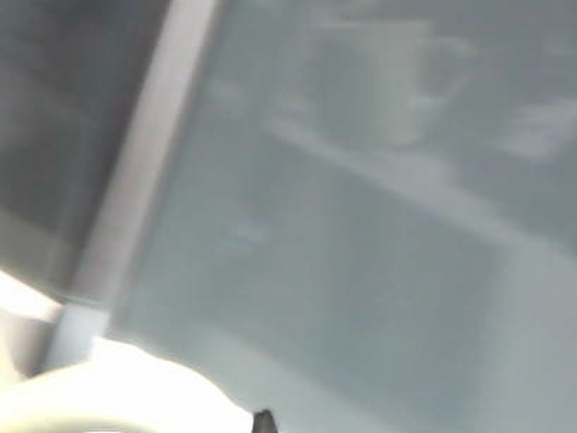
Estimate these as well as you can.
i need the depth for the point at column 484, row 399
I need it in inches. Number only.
12.8
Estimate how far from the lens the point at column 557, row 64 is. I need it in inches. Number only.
10.2
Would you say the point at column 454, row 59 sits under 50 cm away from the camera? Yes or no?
yes
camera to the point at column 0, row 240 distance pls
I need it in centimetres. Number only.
38.5
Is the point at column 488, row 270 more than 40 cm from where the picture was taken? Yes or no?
no
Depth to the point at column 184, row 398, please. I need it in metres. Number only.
0.087
